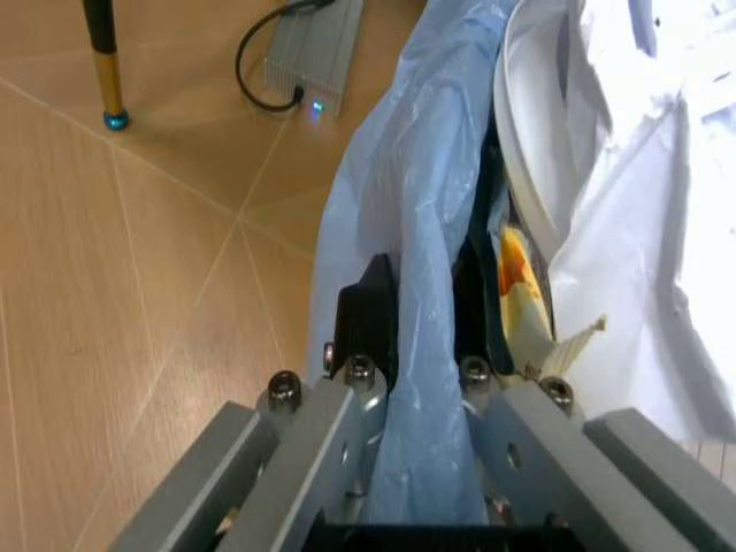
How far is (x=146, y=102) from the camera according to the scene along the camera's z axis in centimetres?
57.5

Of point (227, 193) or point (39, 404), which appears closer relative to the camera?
point (39, 404)

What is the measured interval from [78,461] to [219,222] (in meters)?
0.27

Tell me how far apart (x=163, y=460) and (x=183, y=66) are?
463 mm

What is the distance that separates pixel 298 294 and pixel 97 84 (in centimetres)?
39.2

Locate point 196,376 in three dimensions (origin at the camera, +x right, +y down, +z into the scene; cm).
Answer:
(-21.2, 9.4, 46.8)

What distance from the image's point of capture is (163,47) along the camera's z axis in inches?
24.24

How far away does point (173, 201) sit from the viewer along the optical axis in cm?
53.5

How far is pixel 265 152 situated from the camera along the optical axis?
601mm

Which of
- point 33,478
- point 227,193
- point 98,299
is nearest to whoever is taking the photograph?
point 33,478

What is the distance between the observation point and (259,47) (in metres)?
0.66

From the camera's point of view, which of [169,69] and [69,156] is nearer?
[69,156]

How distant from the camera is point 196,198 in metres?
0.55

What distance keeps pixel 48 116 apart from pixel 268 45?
13.39 inches

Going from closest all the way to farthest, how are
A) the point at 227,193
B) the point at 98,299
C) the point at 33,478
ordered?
the point at 33,478, the point at 98,299, the point at 227,193

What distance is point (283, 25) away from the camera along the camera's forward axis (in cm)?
65.8

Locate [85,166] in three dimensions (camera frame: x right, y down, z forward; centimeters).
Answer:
(-38.9, -11.5, 51.7)

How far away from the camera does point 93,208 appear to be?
501 millimetres

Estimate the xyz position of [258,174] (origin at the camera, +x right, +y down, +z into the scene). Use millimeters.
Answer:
(-167, -120, 585)

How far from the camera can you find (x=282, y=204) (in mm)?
579

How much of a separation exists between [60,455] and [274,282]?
280mm

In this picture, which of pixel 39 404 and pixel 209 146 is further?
pixel 209 146

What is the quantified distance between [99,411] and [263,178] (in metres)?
0.32
